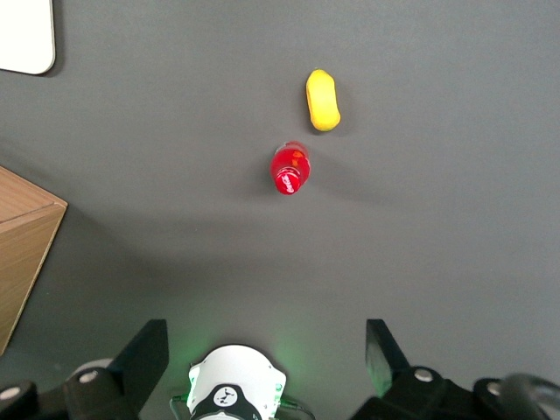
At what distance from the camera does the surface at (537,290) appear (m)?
That's 0.591 m.
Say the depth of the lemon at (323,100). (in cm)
The camera is 46.1 cm from the lemon at (323,100).
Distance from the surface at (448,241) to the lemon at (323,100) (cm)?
Around 32.1 cm, point to point.
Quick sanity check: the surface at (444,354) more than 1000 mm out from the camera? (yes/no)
No
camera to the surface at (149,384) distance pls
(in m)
It's 0.119 m away.
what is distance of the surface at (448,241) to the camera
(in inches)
22.3 in or so.
